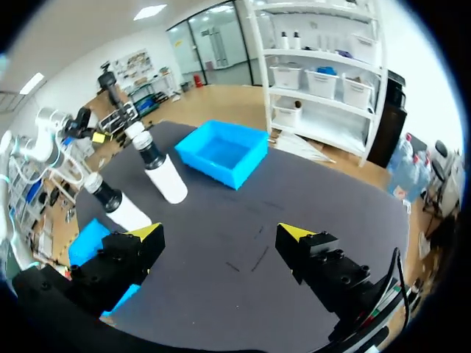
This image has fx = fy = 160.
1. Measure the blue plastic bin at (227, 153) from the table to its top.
Its top is 7 cm up.
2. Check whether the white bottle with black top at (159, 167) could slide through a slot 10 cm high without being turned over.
no
